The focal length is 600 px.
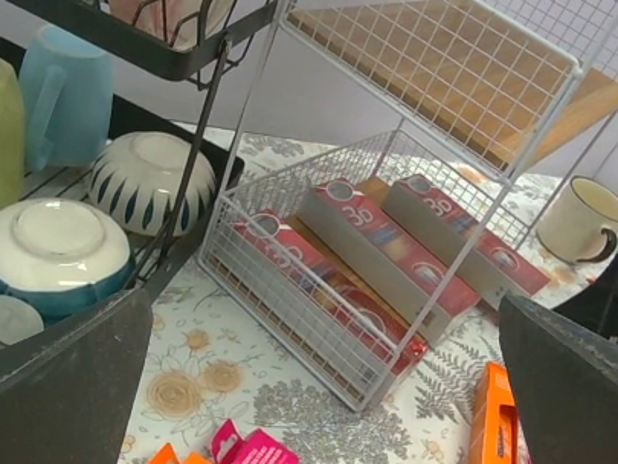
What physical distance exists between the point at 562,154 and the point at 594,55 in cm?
72.5

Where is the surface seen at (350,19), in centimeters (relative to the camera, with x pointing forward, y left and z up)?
(40.7, -2.8, 14.5)

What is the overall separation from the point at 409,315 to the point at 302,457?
0.181 m

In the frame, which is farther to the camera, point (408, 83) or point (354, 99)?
point (354, 99)

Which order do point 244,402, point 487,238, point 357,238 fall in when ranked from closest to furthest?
point 244,402 < point 357,238 < point 487,238

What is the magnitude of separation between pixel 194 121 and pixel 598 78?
1.432 ft

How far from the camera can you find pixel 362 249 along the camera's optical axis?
582mm

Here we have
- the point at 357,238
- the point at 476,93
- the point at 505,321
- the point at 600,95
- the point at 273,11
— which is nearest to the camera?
the point at 505,321

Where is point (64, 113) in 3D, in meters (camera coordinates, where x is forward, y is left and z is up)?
(0.512, 0.206, 0.100)

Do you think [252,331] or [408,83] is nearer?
[408,83]

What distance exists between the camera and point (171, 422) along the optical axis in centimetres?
42.5

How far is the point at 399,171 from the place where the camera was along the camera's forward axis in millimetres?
800

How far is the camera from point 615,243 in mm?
717

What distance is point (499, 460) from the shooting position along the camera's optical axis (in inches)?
17.92

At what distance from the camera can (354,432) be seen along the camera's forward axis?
470mm

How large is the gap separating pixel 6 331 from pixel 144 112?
0.264 meters

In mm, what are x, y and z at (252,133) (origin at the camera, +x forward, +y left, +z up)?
(752, 70, 123)

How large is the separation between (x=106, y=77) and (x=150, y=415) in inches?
11.41

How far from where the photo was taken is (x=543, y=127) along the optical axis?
1.055 feet

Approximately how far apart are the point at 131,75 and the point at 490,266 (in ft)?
1.418

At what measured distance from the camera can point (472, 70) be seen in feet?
1.227

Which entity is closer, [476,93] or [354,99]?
[476,93]

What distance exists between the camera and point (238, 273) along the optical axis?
0.524 meters
